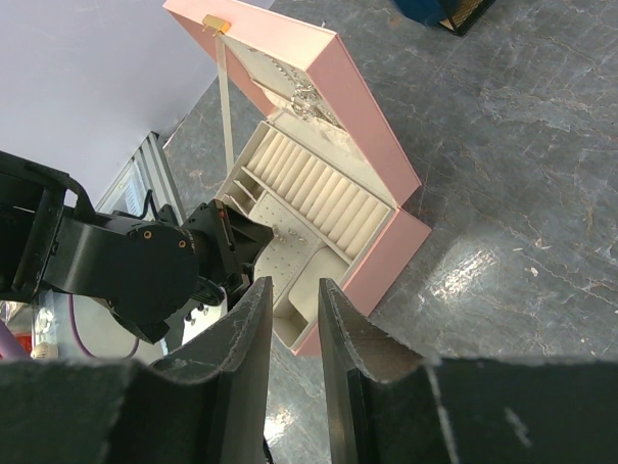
<question>What's the camera depth reading for pixel [343, 213], in cm? A rough figure will do.</question>
<answer>40 cm</answer>
<question>Report the point-to-point distance between pixel [150, 254] and pixel [343, 213]. (in cm) A rough figure will do.</question>
<answer>22 cm</answer>
<question>What's nearer the camera in this picture, pixel [307, 134] or pixel [500, 365]?</question>
<answer>pixel [500, 365]</answer>
